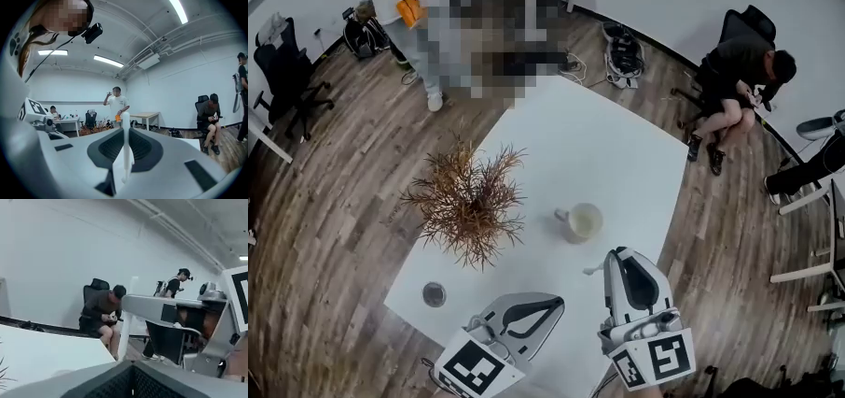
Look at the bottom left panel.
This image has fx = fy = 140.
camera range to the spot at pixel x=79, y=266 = 2.55 m
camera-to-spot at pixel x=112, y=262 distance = 2.84 m
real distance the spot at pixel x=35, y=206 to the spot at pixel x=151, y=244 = 2.61 m
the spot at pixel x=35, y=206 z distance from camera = 1.94 m
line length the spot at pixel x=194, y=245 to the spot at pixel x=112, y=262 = 2.34 m
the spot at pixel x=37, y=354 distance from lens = 0.48 m
